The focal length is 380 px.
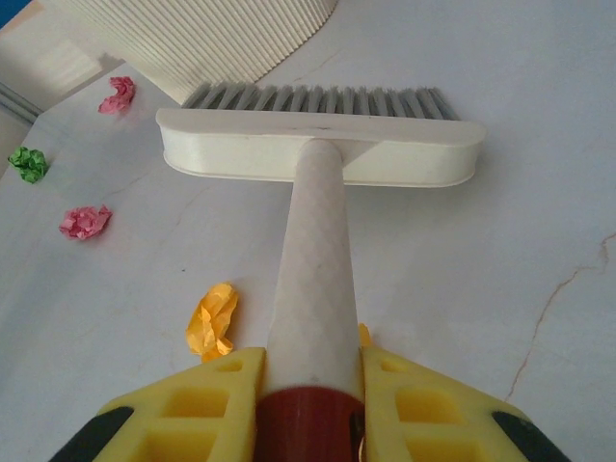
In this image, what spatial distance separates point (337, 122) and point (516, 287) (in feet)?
0.351

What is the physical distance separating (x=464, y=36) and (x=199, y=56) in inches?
8.45

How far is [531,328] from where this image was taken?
155 millimetres

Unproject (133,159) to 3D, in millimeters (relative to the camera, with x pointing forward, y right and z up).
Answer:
(426, -198, 81)

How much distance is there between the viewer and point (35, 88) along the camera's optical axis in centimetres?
74.0

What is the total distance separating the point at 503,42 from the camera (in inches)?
9.09

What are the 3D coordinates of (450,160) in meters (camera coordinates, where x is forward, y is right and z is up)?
(0.166, 0.063, 0.031)

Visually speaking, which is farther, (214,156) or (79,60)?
(79,60)

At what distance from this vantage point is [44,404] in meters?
0.302

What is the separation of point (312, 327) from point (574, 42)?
0.225 m

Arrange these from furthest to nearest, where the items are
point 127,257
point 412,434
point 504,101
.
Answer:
point 127,257 → point 504,101 → point 412,434

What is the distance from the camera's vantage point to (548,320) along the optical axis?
15.3 centimetres

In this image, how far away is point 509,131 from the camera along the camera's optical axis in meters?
0.201

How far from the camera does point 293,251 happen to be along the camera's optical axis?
0.109 metres

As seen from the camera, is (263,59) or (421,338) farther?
(263,59)

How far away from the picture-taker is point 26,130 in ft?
2.586

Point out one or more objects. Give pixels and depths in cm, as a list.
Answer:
- cream brush (317, 159): 14.7 cm
- ribbed bin (212, 40): 31.9 cm

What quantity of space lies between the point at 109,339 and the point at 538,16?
37.2cm
